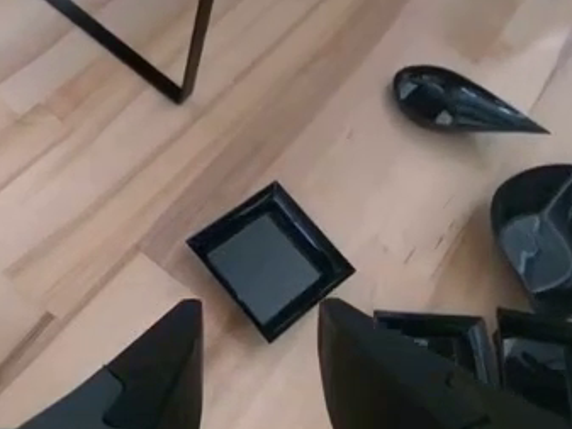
Question: Give me the depth of the surface at 504,94.
Answer: approximately 41cm

Question: Give me the depth of the square plate near 272,255.
Answer: approximately 28cm

Question: Give me the depth of the surface at 342,31.
Answer: approximately 38cm

Question: Give me the depth of the surface at 552,114.
Answer: approximately 41cm

Question: Give me the depth of the surface at 543,219.
Answer: approximately 33cm

